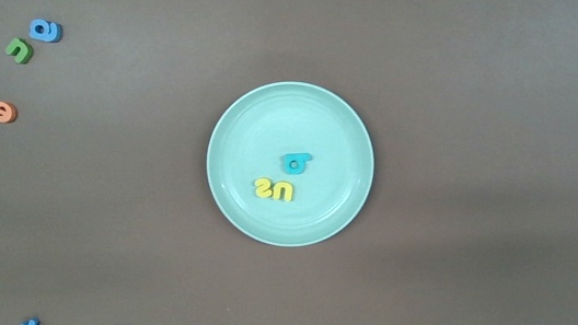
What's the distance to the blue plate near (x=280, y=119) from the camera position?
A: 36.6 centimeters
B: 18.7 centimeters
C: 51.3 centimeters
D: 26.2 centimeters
C
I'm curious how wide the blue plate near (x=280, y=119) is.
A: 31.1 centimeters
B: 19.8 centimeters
B
